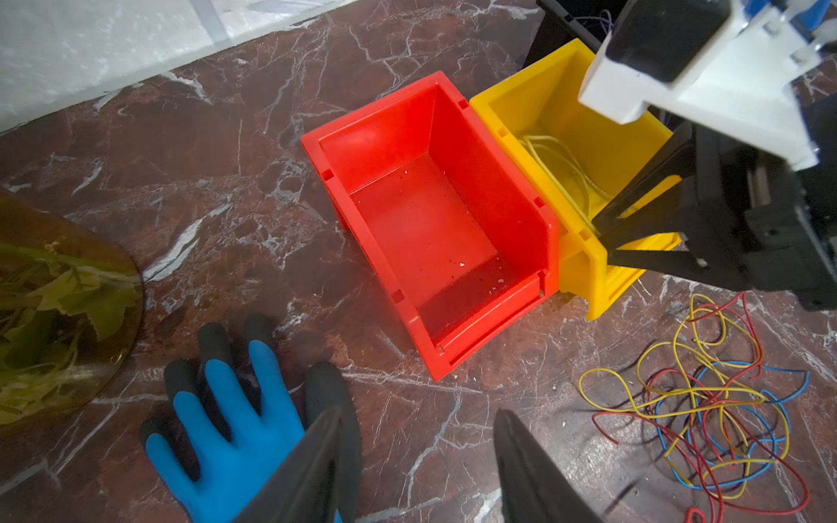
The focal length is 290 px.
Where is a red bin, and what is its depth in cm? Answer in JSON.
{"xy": [451, 224], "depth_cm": 27.3}
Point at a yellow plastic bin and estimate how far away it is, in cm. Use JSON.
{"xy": [530, 106], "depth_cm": 27.6}
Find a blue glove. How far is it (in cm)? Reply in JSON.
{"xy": [239, 463], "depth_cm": 19.0}
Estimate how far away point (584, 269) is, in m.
0.206
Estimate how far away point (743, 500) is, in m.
0.227
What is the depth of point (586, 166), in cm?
29.1
